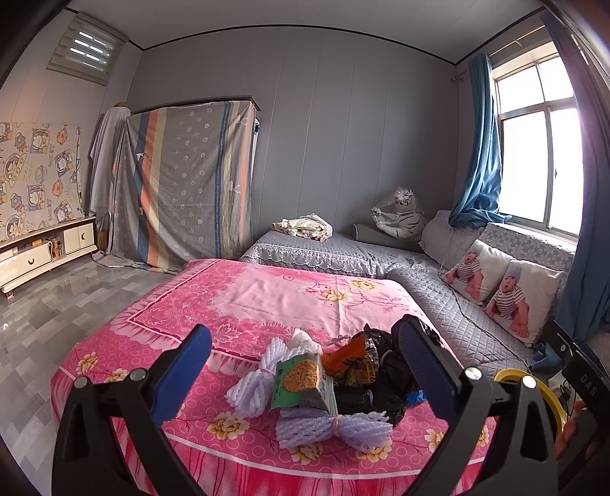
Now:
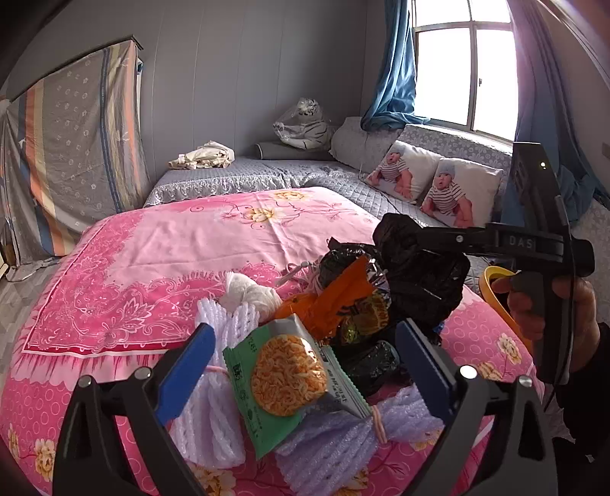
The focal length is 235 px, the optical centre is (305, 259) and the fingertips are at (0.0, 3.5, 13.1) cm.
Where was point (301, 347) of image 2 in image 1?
[314, 367]
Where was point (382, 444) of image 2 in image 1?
[336, 438]
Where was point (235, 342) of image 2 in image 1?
[285, 360]
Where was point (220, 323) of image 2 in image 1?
[281, 353]
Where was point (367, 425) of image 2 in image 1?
[330, 418]
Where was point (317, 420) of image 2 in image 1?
[307, 408]
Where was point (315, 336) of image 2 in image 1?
[327, 370]
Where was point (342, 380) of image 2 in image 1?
[329, 393]
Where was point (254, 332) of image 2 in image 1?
[296, 356]
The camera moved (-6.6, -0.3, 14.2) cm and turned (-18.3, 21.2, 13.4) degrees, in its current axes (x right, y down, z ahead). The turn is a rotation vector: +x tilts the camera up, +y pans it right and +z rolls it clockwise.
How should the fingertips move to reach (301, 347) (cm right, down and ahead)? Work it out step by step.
Match in image 1: (314, 367)
Lens distortion: too large to triangulate
Depth ≈ 12.7 cm
Right of the camera ≈ -0.3 cm
Down from the camera ≈ 5.0 cm
Offset = (right, down, depth) - fingertips = (-0.3, 5.0, 12.7) - (0.0, 3.5, 13.1) = (-0.3, 1.5, -0.4) cm
Between the fingers? maybe
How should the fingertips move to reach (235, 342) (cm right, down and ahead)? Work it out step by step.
Match in image 1: (285, 360)
Lens distortion: too large to triangulate
Depth ≈ 17.4 cm
Right of the camera ≈ -5.6 cm
Down from the camera ≈ 6.6 cm
Offset = (right, down, depth) - fingertips = (-5.6, 6.6, 17.4) - (0.0, 3.5, 13.1) = (-5.6, 3.1, 4.3) cm
Between the fingers? no
